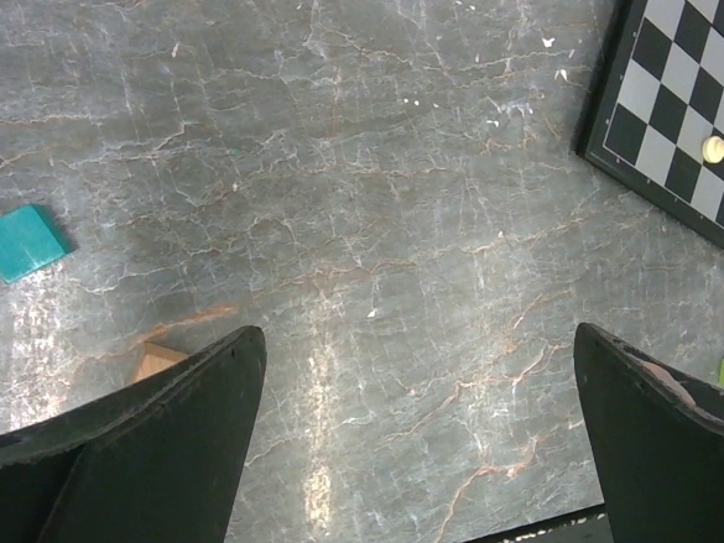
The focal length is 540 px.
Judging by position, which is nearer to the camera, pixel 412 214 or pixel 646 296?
pixel 412 214

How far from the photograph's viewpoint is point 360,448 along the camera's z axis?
32.8 centimetres

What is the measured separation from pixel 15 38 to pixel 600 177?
1.187 feet

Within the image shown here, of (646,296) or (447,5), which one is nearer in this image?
(447,5)

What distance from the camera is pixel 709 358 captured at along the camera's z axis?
453mm

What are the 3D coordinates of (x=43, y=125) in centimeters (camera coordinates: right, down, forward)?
(-14.3, -6.6, 25.8)

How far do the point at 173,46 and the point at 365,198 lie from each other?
0.411 ft

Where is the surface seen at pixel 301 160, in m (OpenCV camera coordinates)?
(-0.033, -0.062, 0.303)

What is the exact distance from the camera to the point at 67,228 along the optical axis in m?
0.265

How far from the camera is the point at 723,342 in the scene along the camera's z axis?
45.9 cm

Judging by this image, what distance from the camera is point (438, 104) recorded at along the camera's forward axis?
33.3cm

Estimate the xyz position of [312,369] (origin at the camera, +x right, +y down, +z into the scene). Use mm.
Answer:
(-28, 56, 313)

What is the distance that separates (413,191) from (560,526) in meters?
0.281

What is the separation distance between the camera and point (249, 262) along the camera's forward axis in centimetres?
29.6

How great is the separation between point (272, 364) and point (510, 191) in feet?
0.629

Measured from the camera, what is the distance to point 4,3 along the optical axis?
0.250m

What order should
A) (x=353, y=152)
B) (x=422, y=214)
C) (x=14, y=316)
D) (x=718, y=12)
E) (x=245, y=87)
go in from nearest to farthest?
1. (x=14, y=316)
2. (x=245, y=87)
3. (x=353, y=152)
4. (x=422, y=214)
5. (x=718, y=12)

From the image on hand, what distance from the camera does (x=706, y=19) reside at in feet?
1.292

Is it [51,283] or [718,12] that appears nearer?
[51,283]

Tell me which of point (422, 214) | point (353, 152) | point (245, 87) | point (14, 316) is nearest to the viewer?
point (14, 316)

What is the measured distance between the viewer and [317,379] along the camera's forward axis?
0.315m

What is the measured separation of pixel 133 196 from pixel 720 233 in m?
0.437
